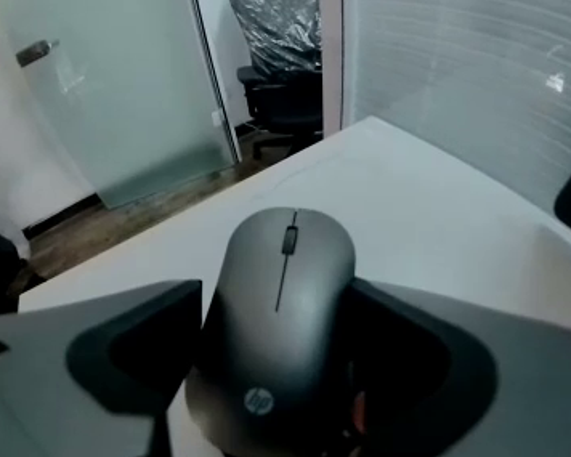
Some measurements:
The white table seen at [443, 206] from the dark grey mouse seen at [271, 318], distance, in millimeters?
~275 mm
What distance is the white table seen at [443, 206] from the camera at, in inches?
~10.7 in
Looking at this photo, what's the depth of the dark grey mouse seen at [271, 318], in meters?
~0.090 m
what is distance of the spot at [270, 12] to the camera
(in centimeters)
~91.4 cm
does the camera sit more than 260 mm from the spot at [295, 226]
No
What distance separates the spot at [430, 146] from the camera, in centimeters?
~34.0 cm
